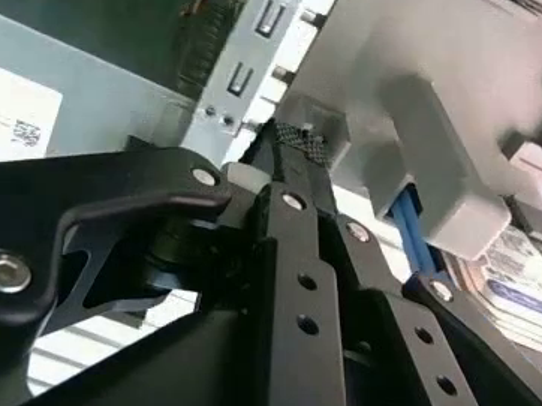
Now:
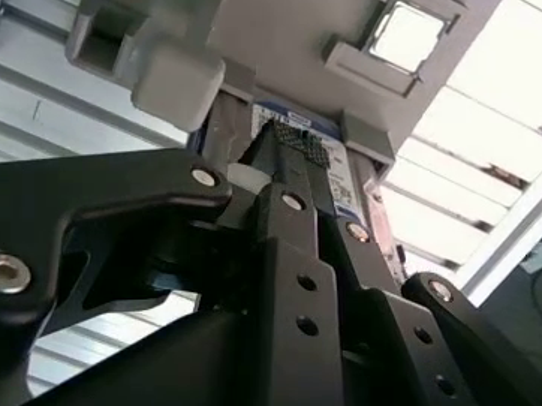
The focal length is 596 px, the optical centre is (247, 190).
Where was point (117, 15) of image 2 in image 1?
[323, 117]
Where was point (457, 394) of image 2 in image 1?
on the gripper
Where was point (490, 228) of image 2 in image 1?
out of view
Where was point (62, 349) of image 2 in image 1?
hidden
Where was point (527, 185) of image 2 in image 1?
out of view
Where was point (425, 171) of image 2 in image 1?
out of view
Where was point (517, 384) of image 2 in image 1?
on the gripper
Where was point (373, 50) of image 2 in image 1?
out of view
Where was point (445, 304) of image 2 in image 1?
on the gripper
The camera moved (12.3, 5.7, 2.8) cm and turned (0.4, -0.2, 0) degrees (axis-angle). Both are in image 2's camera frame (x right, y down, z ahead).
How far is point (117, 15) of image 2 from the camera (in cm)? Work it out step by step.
Same point in image 1: (323, 117)
Lens distortion: small
With the camera's turn undone = (323, 117) rotated by (-0.4, 0.2, 0) degrees = (325, 121)
Parallax in x = 325 − 117 = 208 px
Pixels from centre = 325 − 247 = 78 px
Depth = (focal length × move right − pixels from centre × move ahead) ÷ parallax = (596 × 12.3 − 78 × 2.8) ÷ 208 = (7330.8 − 218.4) ÷ 208 = 7112.4 ÷ 208 = 34.2 cm
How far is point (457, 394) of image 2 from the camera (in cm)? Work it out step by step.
Same point in image 1: it moves with the camera, so can't triangulate
Depth ≈ 8.7 cm
